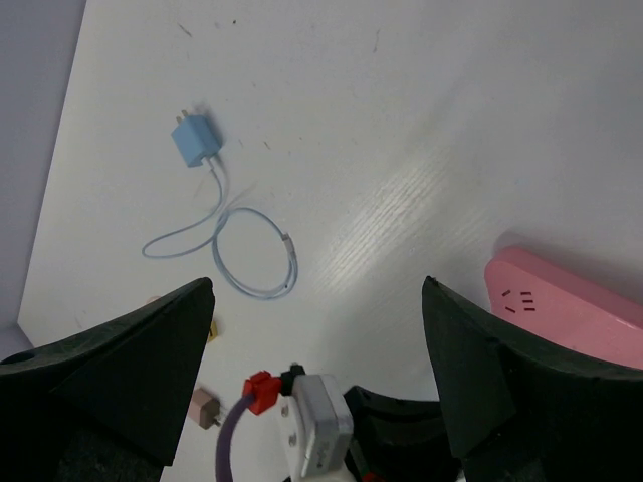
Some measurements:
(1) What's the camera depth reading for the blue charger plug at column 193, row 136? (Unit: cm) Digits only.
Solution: 42.6
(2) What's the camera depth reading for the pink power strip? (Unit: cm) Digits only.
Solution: 28.5
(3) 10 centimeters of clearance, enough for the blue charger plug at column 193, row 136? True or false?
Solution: true
